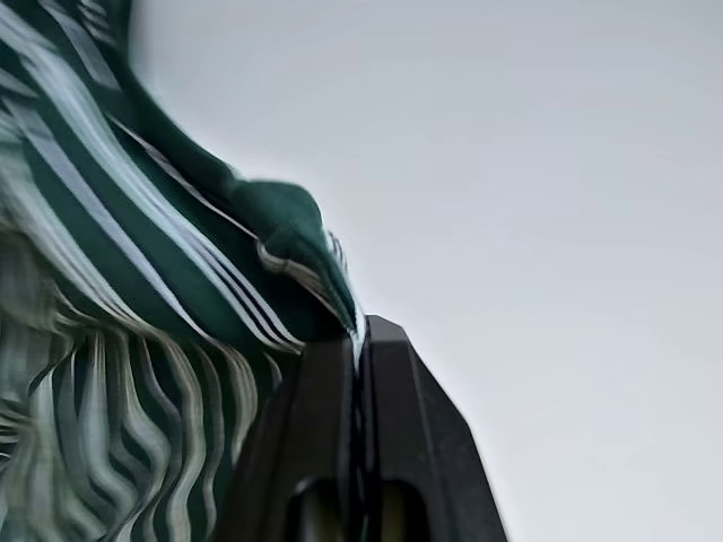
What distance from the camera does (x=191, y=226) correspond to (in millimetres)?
106

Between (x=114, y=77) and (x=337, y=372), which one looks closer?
(x=337, y=372)

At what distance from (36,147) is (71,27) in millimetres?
48

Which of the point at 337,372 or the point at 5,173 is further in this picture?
the point at 5,173

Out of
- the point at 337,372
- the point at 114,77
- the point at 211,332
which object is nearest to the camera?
the point at 337,372

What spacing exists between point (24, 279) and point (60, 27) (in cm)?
9.2

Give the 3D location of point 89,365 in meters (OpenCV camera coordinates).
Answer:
(-0.099, 0.027, 0.125)

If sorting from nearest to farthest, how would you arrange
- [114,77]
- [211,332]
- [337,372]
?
[337,372]
[211,332]
[114,77]

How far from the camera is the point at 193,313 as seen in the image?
104 millimetres

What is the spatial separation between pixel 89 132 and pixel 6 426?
0.113 metres

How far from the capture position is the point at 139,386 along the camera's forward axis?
4.75 inches

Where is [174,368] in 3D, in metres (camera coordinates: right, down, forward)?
(-0.062, 0.026, 0.114)

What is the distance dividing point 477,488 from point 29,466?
16.2cm

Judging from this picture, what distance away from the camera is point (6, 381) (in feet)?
0.409

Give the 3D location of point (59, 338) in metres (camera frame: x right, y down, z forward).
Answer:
(-0.111, 0.017, 0.125)

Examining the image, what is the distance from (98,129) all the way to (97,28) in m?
0.046

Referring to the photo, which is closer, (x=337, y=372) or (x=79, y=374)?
(x=337, y=372)

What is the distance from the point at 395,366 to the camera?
0.225 ft

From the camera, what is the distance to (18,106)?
116mm

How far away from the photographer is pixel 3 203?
114 millimetres

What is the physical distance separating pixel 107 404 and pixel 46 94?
0.368ft

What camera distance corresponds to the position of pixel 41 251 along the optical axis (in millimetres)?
116

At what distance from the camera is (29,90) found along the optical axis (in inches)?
4.61
